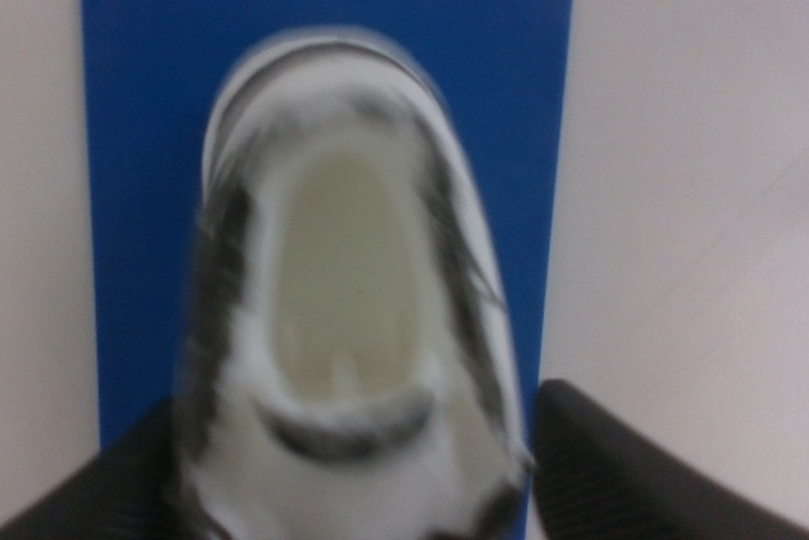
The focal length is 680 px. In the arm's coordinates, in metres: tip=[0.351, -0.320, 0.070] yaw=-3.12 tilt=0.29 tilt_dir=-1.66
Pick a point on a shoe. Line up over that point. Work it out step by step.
Shoe: pixel (349, 425)
Where the gripper would land: (376, 436)
Offset right in the picture ≈ -0.005 m
Offset up in the picture ≈ 0.010 m
Picture right, in the arm's axes = (cos(yaw), sin(yaw)) = (cos(-3.12), sin(-3.12)) = (-1.000, -0.022)
Picture up, in the arm's axes = (-sin(yaw), cos(yaw)) = (0.022, -1.000)
Move = offset right × picture right + offset up × picture up = -0.005 × (-1.000, -0.022) + 0.010 × (0.022, -1.000) = (0.005, -0.010) m
Target = tip + move = (0.351, -0.320) + (0.005, -0.010) = (0.356, -0.330) m
Distance to move = √(0.005² + (-0.010)²) = 0.011 m
Lined up before the move (within 0.02 m)? 0.011 < 0.02, so yes
